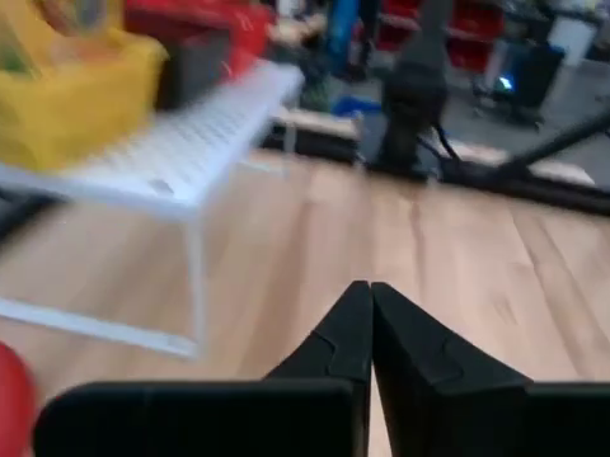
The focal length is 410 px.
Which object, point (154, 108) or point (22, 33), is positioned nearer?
point (22, 33)

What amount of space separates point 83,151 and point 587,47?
156.95 inches

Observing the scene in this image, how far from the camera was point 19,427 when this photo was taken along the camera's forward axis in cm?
24.1

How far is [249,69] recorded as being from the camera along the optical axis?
1.485 feet

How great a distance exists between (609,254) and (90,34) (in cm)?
58.5

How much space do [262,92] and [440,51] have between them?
0.261 m

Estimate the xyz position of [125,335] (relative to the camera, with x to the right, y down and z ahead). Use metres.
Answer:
(-0.135, 0.081, 0.319)

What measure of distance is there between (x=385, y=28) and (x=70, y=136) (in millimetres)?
3873

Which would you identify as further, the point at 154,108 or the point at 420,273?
the point at 420,273

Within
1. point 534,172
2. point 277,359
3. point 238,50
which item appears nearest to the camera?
point 277,359

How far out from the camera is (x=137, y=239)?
16.45 inches

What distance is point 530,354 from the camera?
345mm

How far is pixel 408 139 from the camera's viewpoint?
1.866 feet

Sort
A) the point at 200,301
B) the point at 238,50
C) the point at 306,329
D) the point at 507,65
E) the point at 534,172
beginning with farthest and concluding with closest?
the point at 507,65
the point at 534,172
the point at 238,50
the point at 306,329
the point at 200,301

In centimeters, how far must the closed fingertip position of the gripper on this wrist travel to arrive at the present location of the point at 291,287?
28.0

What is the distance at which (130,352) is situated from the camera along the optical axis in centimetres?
31.0

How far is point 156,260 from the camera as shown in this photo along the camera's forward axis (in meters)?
0.395

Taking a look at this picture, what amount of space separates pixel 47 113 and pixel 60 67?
3.1 centimetres

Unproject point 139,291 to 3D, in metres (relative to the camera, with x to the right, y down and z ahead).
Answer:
(-0.141, 0.054, 0.360)

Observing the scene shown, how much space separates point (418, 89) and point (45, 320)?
0.464 metres

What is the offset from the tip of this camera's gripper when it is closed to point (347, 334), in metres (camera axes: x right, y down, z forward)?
(-0.010, -0.001, -0.034)

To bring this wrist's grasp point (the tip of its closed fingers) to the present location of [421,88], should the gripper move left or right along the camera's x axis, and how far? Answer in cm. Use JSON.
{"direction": "right", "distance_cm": 13.1}

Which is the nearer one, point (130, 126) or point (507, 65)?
point (130, 126)

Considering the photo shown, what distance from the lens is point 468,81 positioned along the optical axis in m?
3.474

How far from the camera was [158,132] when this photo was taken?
0.988 feet

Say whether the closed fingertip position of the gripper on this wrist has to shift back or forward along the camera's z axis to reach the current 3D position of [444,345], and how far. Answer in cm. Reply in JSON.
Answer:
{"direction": "back", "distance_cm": 4.1}

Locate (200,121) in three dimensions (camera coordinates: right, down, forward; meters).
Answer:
(-0.081, -0.084, 0.329)
